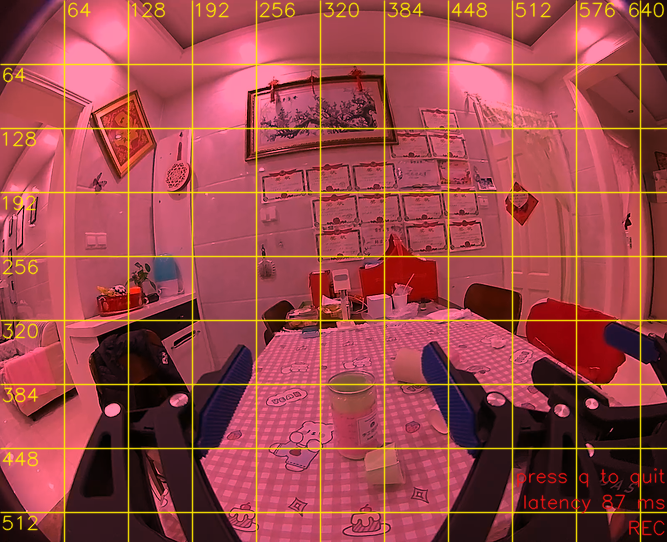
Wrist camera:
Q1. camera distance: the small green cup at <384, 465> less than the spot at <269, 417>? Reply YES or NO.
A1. YES

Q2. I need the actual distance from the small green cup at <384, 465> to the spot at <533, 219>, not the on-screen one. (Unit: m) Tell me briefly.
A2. Roughly 2.52 metres.

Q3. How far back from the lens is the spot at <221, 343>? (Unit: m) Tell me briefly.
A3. Approximately 1.58 metres.

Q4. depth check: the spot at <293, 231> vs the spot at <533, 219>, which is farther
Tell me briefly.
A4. The spot at <533, 219>.

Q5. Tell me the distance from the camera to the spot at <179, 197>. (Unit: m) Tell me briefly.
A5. The camera is 1.47 metres from the spot at <179, 197>.

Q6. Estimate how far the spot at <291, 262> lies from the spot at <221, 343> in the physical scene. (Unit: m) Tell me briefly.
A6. About 0.74 metres, straight-line.

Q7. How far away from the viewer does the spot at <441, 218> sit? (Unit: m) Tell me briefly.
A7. Roughly 1.48 metres from the viewpoint.

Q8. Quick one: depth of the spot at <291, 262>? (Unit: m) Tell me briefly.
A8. I'd say 1.53 metres.

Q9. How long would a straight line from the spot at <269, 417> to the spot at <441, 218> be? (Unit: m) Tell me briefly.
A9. They're about 1.46 metres apart.

